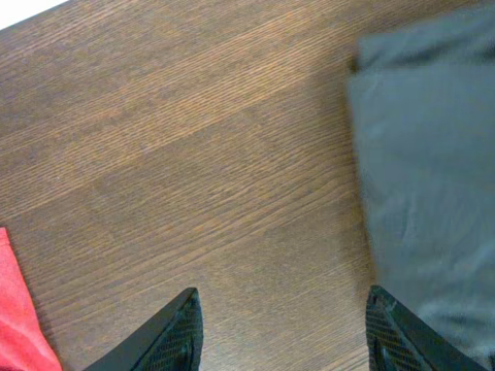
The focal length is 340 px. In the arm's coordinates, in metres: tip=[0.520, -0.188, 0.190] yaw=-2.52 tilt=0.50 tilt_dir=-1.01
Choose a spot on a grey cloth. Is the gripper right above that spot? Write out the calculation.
Grey cloth: pixel (482, 89)
Spot straight below the gripper: (277, 234)
Error right in the picture ≈ 0.177 m
Error up in the picture ≈ 0.127 m
Picture right, in the arm's axes = (cos(yaw), sin(yaw)) = (cos(-2.52), sin(-2.52)) = (-0.813, -0.582)
Picture up, in the arm's axes = (-sin(yaw), cos(yaw)) = (0.582, -0.813)
Move = error right × picture right + error up × picture up = 0.177 × (-0.813, -0.582) + 0.127 × (0.582, -0.813) = (-0.070, -0.206) m
Target = tip + move = (0.520, -0.188) + (-0.070, -0.206) = (0.450, -0.394) m
Distance to move = √((-0.070)² + (-0.206)²) = 0.218 m
Lined up (within 0.02 m)? 0.218 ≥ 0.02, so no
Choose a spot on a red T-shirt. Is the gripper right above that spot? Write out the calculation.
Red T-shirt: pixel (0, 339)
Spot straight below the gripper: (277, 234)
Error right in the picture ≈ -0.223 m
Error up in the picture ≈ -0.085 m
Picture right, in the arm's axes = (cos(yaw), sin(yaw)) = (cos(-2.52), sin(-2.52)) = (-0.813, -0.582)
Picture up, in the arm's axes = (-sin(yaw), cos(yaw)) = (0.582, -0.813)
Move = error right × picture right + error up × picture up = -0.223 × (-0.813, -0.582) + (-0.085) × (0.582, -0.813) = (0.132, 0.199) m
Target = tip + move = (0.520, -0.188) + (0.132, 0.199) = (0.652, 0.011) m
Distance to move = √(0.132² + 0.199²) = 0.239 m
Lined up (within 0.02 m)? 0.239 ≥ 0.02, so no
